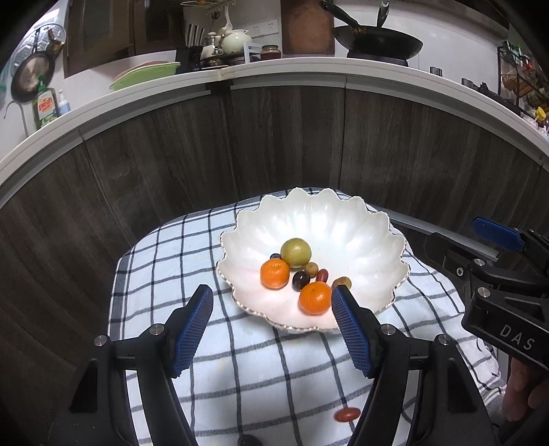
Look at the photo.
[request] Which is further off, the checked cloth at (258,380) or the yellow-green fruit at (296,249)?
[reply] The yellow-green fruit.
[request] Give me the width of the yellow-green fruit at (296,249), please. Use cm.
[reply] 4.7 centimetres.
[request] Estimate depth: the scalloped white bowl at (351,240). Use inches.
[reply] 14.6 inches.
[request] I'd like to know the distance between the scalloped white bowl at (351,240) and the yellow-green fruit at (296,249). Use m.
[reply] 0.125 metres.
